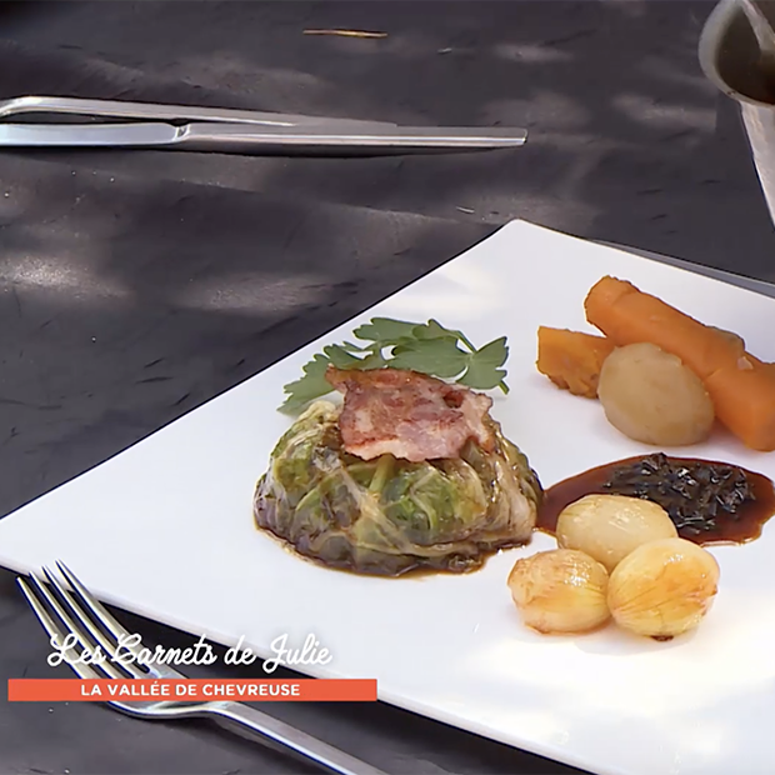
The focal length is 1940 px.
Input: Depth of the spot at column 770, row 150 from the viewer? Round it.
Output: 62cm.
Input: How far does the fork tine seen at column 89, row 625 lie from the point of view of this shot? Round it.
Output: 54cm.
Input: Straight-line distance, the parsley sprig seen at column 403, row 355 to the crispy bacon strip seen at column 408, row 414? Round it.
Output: 7cm.
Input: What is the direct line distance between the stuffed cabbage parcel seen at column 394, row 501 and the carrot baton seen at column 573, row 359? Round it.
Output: 11cm.
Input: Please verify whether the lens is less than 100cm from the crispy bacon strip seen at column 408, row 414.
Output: Yes.
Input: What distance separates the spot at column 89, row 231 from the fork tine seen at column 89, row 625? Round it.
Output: 30cm.
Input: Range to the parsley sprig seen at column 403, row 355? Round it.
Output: 65cm.
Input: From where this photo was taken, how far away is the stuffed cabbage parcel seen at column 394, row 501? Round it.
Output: 57cm.
